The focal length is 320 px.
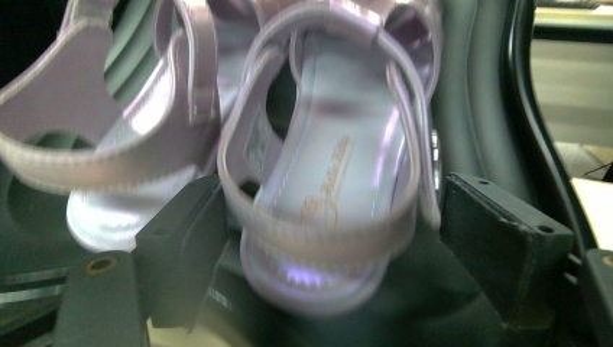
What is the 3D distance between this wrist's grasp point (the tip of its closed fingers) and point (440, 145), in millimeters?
69

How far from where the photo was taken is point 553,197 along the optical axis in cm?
12.0

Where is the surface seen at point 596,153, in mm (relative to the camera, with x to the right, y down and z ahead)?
(1244, -82, 1337)

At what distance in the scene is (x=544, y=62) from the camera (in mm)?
1211

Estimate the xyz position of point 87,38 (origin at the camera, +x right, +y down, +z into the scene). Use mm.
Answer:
(-79, -49, 112)

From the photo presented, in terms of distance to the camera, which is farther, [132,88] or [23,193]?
[132,88]

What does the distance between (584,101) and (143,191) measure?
1.62 m

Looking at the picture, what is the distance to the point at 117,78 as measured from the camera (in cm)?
19.2

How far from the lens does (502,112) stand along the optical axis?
0.15 metres

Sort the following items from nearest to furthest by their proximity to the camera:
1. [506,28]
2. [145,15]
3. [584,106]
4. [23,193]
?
[23,193] → [506,28] → [145,15] → [584,106]

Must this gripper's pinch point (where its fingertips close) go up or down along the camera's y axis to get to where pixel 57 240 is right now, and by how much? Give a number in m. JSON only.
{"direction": "down", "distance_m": 0.022}

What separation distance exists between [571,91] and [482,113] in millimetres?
1464

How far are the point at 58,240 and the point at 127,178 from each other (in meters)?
0.07

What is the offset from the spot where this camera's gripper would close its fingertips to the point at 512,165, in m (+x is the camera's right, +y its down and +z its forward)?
(0.080, -0.010, 0.022)

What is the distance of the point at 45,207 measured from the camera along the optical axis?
5.67 inches

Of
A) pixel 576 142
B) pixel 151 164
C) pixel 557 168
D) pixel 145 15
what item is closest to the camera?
pixel 151 164

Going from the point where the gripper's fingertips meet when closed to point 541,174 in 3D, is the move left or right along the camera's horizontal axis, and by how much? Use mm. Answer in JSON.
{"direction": "right", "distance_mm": 87}

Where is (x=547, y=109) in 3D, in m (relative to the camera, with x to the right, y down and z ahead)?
(1.021, -0.271, 1.319)

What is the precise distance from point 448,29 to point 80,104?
0.19m

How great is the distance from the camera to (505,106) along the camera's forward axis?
149 mm

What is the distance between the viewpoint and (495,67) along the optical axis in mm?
161

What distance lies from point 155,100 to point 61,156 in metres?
0.08

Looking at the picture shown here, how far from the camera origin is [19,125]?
3.75 inches

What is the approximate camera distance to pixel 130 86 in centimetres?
18.9

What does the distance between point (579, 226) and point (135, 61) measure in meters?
0.24

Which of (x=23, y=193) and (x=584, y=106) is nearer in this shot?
(x=23, y=193)

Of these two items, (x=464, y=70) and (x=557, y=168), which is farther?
(x=464, y=70)
